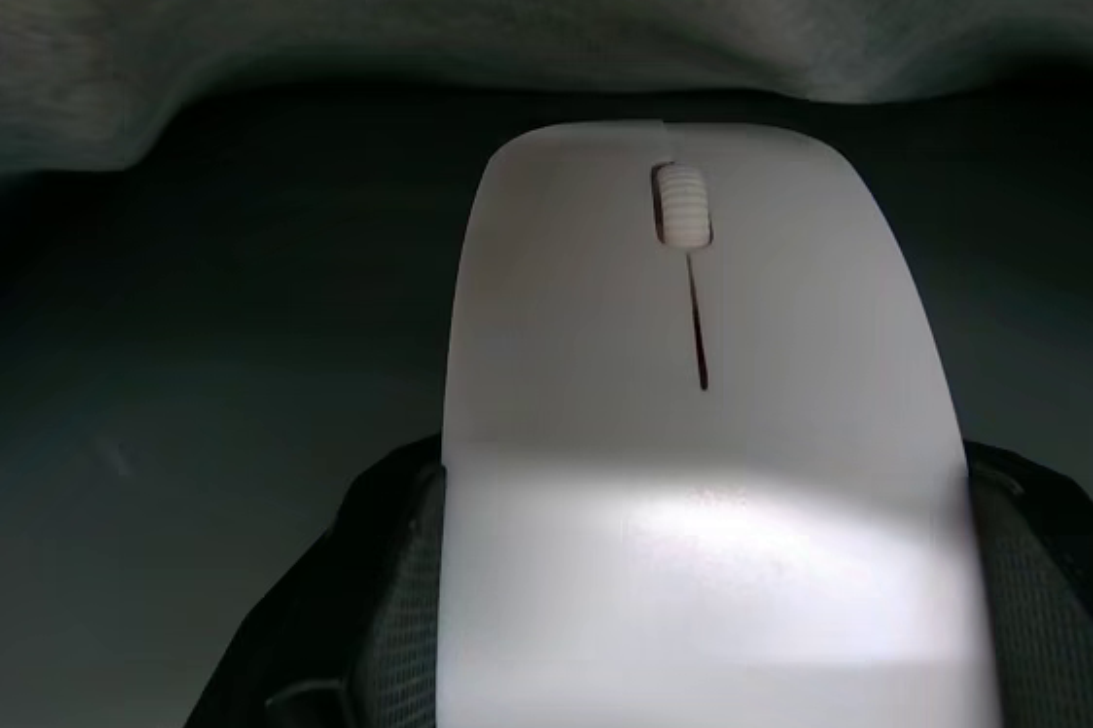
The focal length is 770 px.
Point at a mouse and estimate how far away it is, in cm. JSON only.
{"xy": [714, 627], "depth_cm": 7.2}
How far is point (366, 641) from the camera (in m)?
0.061
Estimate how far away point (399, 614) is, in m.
0.066
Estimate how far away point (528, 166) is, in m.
0.103
